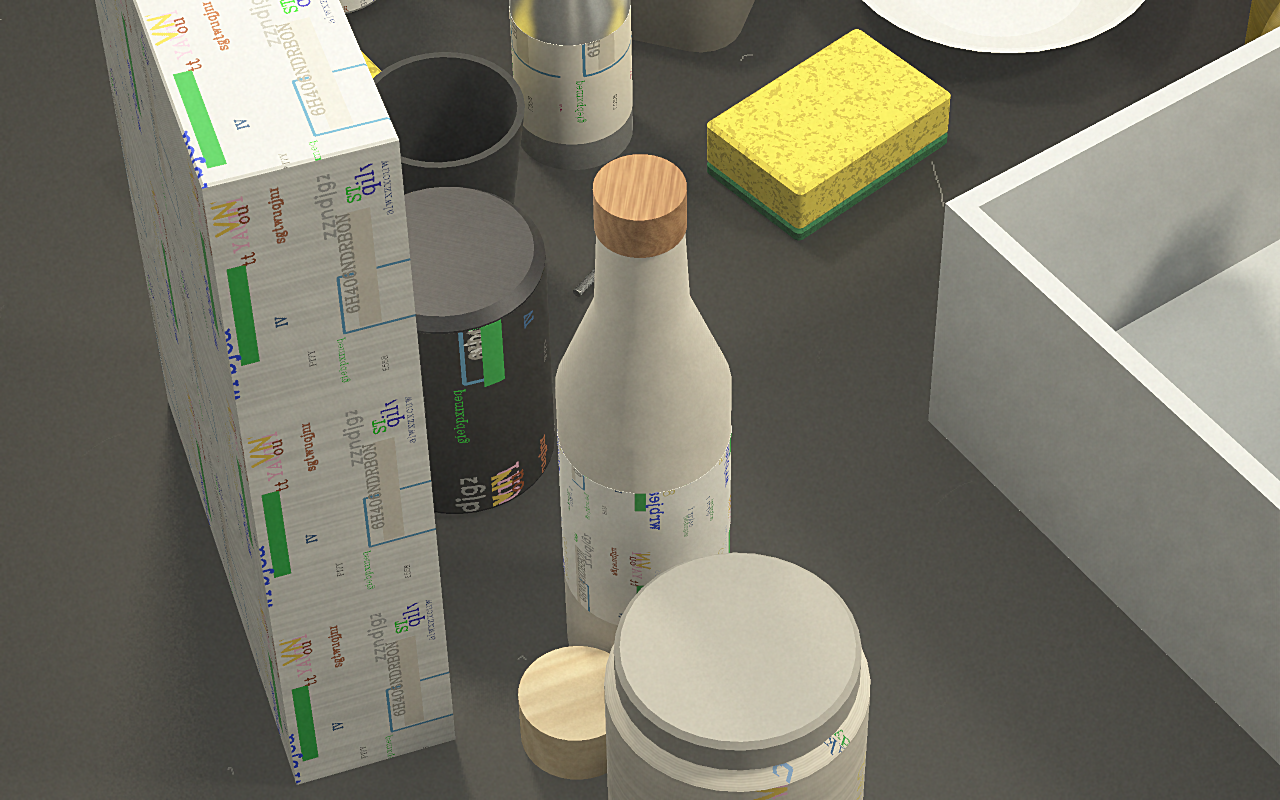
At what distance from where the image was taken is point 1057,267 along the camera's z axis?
125.1 cm

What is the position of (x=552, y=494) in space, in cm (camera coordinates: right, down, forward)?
(-3.4, 3.6, 126.0)

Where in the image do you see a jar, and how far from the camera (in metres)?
(736, 687), 1.067 metres

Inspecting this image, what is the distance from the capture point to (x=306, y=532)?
107.2 centimetres

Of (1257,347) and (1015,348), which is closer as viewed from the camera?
(1015,348)

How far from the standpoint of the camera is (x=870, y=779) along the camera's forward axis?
3.836 feet

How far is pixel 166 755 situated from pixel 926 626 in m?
0.283

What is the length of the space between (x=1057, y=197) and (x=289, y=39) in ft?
1.150

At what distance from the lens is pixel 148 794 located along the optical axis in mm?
1169

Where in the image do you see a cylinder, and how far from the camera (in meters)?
[565,712], 1.161 meters

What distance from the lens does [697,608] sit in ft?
3.572

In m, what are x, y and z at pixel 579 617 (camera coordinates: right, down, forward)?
(-0.022, 0.078, 1.181)

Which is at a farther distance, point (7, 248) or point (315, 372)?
point (7, 248)

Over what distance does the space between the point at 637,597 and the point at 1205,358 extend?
1.036ft

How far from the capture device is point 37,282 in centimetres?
133.8

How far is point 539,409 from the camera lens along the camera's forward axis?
1.233 m

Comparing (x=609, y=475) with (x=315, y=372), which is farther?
(x=609, y=475)

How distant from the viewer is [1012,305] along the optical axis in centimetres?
118.5

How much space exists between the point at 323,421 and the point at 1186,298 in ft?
1.413
